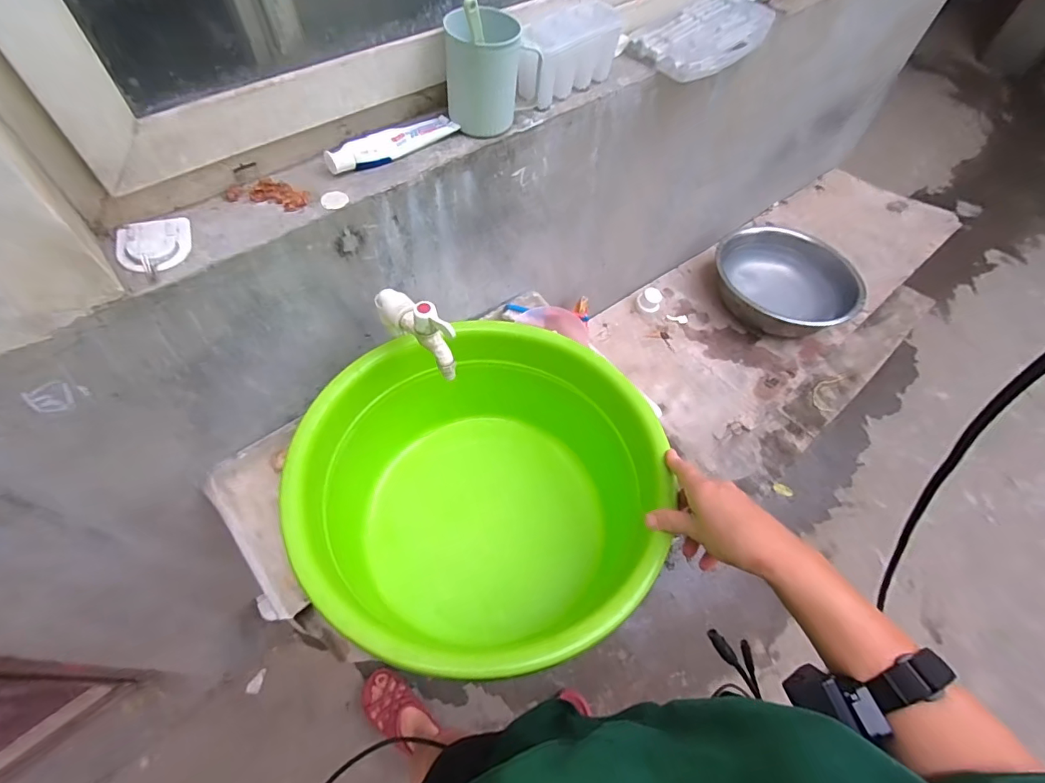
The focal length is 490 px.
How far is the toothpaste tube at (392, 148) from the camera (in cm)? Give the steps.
Edge pixels: (327, 167), (457, 124)
Physical size ≈ 16.1 cm
Apparent size = sqrt((457 - 327)^2 + (167 - 124)^2) = 137 px
Depth = focal length * physical size / apparent size = 490 * 16.1 / 137 = 57.6 cm
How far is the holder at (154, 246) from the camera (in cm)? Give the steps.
Edge pixels: (115, 246), (192, 246)
Physical size ≈ 7.5 cm
Apparent size = 192 - 115 = 77 px
Depth = focal length * physical size / apparent size = 490 * 7.5 / 77 = 47.7 cm
